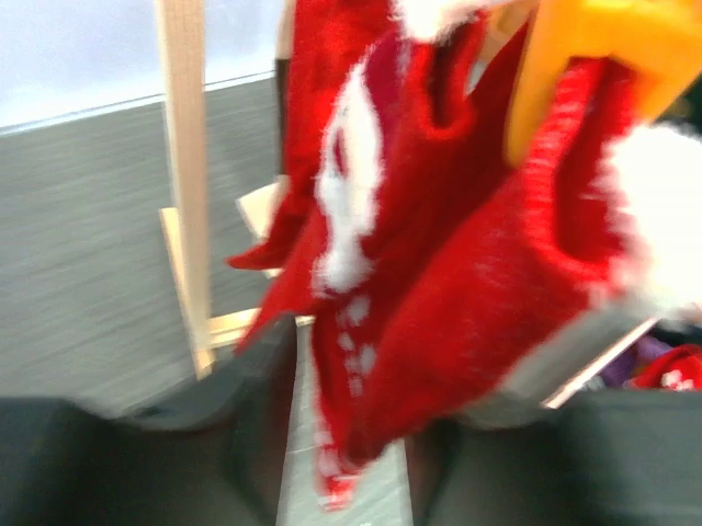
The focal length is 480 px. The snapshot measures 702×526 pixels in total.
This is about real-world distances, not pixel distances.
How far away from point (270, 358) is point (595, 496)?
7.8 cm

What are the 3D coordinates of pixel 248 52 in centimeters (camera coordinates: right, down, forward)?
(-12.5, -25.8, 57.9)

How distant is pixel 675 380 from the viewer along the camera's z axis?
1.354ft

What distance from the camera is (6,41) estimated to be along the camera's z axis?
42.9cm

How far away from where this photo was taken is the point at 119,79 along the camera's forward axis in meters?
0.516

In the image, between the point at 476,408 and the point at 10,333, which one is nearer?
the point at 476,408

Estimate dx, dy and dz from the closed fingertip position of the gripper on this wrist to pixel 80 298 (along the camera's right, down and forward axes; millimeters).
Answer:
(-233, 12, 260)

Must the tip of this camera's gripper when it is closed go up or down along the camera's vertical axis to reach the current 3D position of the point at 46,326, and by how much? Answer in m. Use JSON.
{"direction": "down", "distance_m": 0.034}

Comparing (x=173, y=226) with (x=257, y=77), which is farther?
(x=257, y=77)

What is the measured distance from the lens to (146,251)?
44.7cm

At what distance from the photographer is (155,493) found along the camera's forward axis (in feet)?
0.166

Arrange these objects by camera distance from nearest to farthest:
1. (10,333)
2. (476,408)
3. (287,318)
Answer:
(476,408)
(287,318)
(10,333)

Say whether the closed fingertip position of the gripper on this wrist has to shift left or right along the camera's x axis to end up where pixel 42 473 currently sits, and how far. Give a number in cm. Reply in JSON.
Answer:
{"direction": "left", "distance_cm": 2.0}

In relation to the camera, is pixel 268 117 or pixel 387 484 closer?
pixel 387 484

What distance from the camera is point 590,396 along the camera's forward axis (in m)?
0.035

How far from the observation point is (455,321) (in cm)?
6.2

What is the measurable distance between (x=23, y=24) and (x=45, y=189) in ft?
0.483

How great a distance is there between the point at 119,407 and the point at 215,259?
15.5 cm

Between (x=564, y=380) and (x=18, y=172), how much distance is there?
1.902 ft

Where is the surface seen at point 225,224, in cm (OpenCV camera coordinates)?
(-12.8, -4.0, 48.4)

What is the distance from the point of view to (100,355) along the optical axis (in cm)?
39.0

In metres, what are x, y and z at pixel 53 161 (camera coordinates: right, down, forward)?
(-0.297, -0.101, 0.471)

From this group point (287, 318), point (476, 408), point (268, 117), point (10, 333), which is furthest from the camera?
point (268, 117)

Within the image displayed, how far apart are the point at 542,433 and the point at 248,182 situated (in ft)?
1.652

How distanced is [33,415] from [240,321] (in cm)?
38.8

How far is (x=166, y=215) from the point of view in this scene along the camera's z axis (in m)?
0.449

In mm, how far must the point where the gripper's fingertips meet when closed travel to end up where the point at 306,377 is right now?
285
